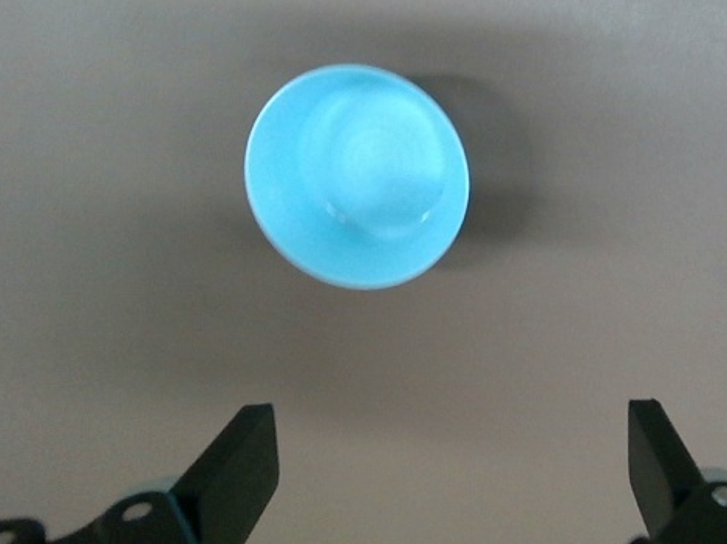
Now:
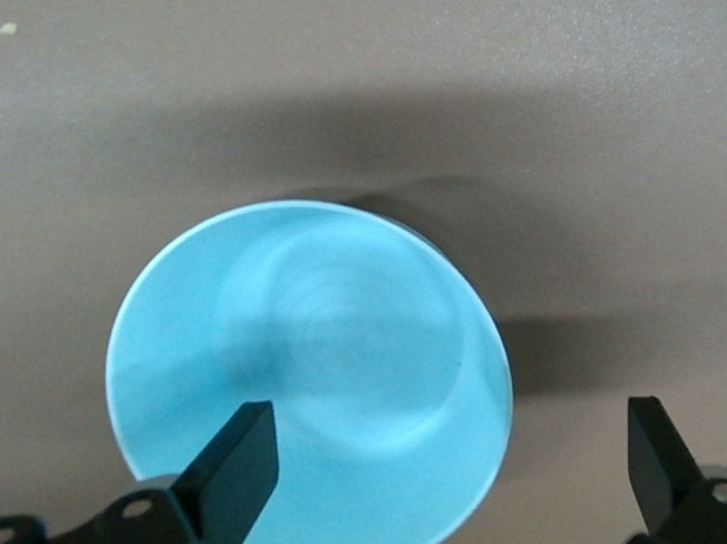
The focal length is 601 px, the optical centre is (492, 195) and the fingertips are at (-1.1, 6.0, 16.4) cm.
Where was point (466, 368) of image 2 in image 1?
[444, 197]
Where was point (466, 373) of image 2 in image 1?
[443, 200]
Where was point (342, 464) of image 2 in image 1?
[356, 229]
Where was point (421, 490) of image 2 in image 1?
[400, 254]
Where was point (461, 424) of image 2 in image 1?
[432, 226]
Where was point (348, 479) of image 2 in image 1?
[358, 240]
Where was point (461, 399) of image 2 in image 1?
[434, 213]
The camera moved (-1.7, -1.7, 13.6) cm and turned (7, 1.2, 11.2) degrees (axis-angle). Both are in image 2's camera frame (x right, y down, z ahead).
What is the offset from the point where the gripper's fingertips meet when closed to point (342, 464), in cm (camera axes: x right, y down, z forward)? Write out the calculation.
Same point in image 1: (356, 229)
Lens distortion: small
With the camera's turn undone = (356, 229) rotated by (-7, -1.2, -11.2) degrees = (357, 331)
Shift in y = 331 - 464 = -133 px
Pixels from centre = 331 - 195 = 136 px
Depth = (focal length · move down - pixels from centre · move ahead) / shift = (601 · (-1.7) - 136 · 13.6) / (-133) = (-1021.7 - 1849.6) / (-133) = -2871.3 / (-133) = 21.6 cm
Right of the camera = (x - centre x) · depth / focal length = (342 - 492) · 21.6 / 601 = -5.4 cm
Down from the camera = (y - centre y) · depth / focal length = (464 - 195) · 21.6 / 601 = 9.7 cm
From the fingertips = (right, down, depth) - fingertips = (-5.4, 9.7, 21.6) - (-1.1, 6.0, 16.4) = (-4.3, 3.7, 5.2) cm
If I closed now, would that point be between the fingertips? no
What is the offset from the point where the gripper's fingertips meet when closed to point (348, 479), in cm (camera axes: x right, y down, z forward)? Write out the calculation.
Same point in image 1: (358, 240)
Lens distortion: small
With the camera's turn undone = (358, 240) rotated by (-7, -1.2, -11.2) degrees = (361, 342)
Shift in y = 342 - 479 = -137 px
Pixels from centre = 342 - 195 = 147 px
Depth = (focal length · move down - pixels from centre · move ahead) / shift = (601 · (-1.7) - 147 · 13.6) / (-137) = (-1021.7 - 1999.2) / (-137) = -3020.9 / (-137) = 22.1 cm
Right of the camera = (x - centre x) · depth / focal length = (348 - 492) · 22.1 / 601 = -5.3 cm
Down from the camera = (y - centre y) · depth / focal length = (479 - 195) · 22.1 / 601 = 10.4 cm
From the fingertips = (right, down, depth) - fingertips = (-5.3, 10.4, 22.1) - (-1.1, 6.0, 16.4) = (-4.2, 4.4, 5.7) cm
If I closed now, would that point be between the fingertips? no
